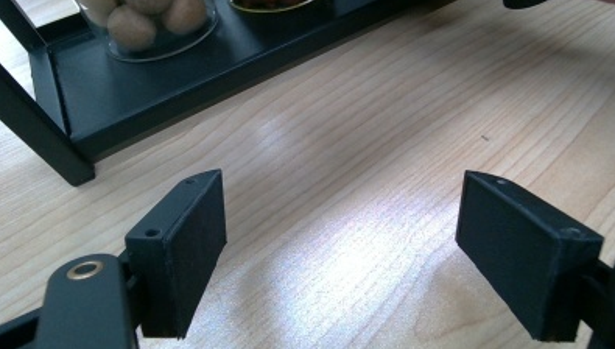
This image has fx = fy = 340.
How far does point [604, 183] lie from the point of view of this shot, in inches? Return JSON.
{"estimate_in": 6.8}
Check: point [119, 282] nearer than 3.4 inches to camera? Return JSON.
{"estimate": true}
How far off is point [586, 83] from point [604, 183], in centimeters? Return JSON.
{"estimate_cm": 8.4}
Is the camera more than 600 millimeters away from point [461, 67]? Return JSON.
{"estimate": false}
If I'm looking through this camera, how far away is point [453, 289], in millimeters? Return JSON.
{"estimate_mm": 151}
